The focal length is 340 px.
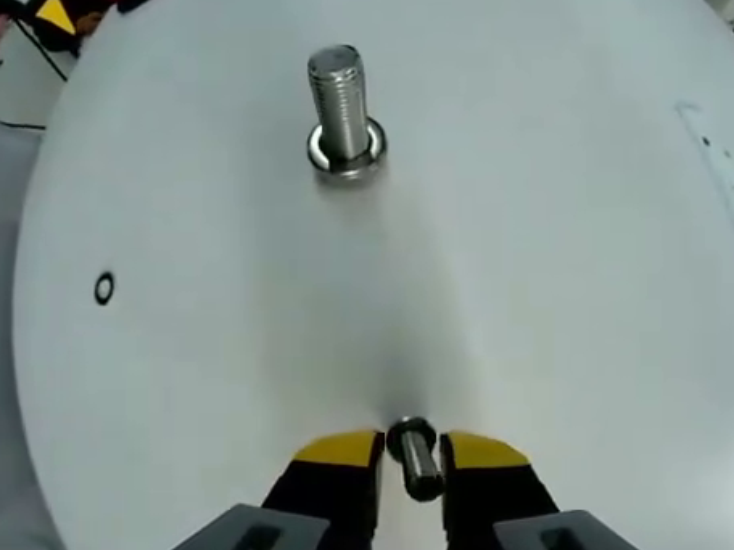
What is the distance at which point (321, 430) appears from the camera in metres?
0.131

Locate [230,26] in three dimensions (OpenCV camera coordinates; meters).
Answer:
(-0.114, -0.199, 0.206)

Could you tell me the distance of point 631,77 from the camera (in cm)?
17.5

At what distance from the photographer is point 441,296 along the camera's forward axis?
0.142m

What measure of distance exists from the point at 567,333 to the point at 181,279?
185 mm

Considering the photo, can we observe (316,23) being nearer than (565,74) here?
No

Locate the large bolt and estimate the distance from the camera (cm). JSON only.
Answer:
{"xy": [338, 94], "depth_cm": 10.5}

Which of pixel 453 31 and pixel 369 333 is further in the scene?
pixel 453 31

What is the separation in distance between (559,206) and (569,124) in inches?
2.41

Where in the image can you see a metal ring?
(105, 288)

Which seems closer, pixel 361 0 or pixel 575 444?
pixel 575 444

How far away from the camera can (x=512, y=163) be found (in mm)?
156

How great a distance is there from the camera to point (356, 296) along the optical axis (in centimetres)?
14.4

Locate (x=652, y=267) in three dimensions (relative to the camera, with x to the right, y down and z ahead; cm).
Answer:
(15.4, -0.5, 13.8)

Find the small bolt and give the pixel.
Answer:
(417, 462)

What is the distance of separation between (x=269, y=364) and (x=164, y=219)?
0.099 m

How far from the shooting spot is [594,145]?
0.519 ft

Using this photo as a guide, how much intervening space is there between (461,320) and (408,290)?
26mm

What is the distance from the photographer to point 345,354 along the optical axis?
0.138 m

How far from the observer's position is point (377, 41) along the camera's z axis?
7.32 inches
